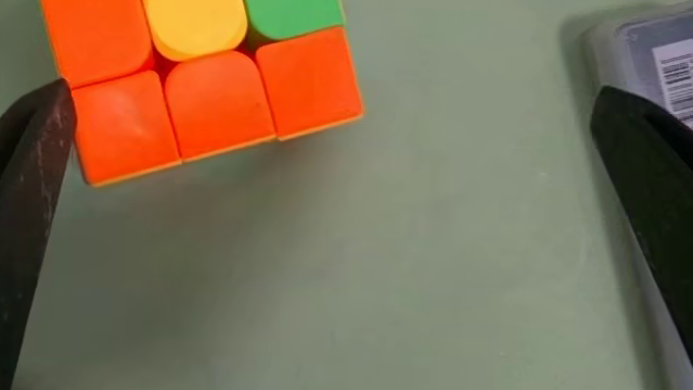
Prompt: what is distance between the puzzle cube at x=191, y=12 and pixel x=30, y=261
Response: Taking depth into account, the puzzle cube at x=191, y=12 and pixel x=30, y=261 are 5.6cm apart.

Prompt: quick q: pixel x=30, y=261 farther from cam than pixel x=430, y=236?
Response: No.

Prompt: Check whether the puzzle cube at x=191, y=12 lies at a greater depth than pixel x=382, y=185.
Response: No.

